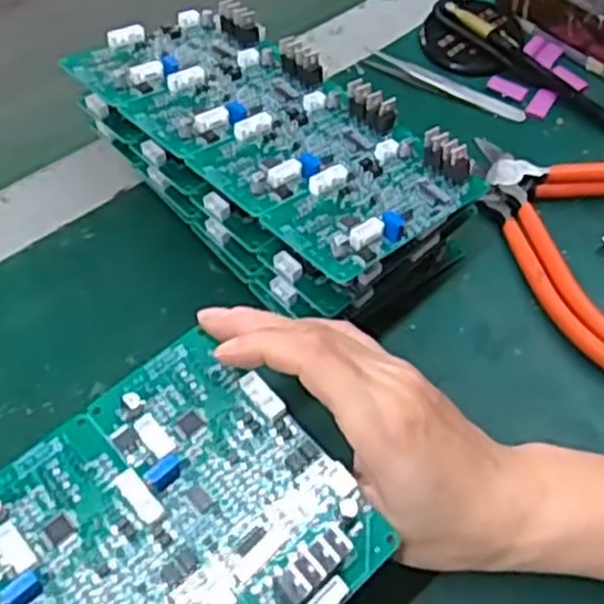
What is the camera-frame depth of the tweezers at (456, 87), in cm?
51.8
